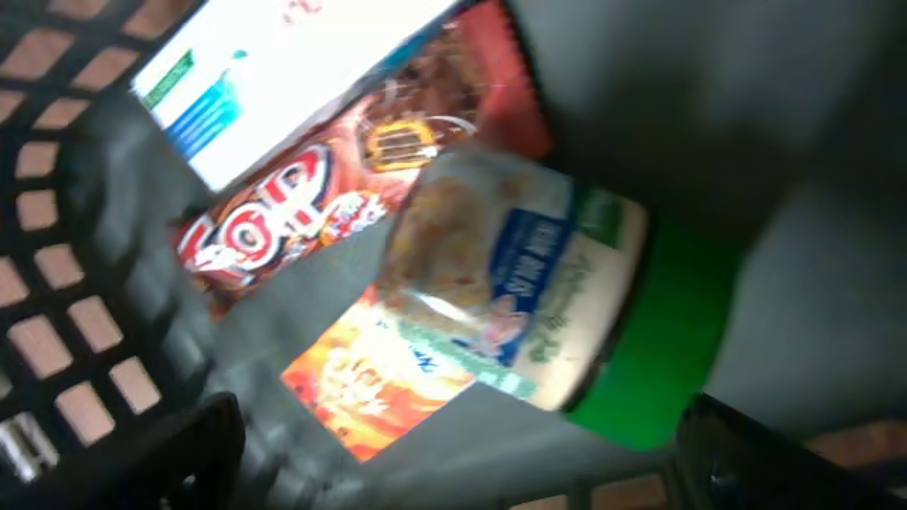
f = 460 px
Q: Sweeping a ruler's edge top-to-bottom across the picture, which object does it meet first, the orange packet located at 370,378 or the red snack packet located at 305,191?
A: the red snack packet
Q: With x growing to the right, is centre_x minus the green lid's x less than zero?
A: yes
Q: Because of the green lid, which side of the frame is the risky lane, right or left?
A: right
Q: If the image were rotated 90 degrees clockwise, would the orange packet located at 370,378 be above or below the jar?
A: above
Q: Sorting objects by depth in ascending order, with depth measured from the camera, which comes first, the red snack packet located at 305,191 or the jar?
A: the jar
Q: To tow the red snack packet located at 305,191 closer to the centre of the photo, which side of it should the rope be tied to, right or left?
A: right
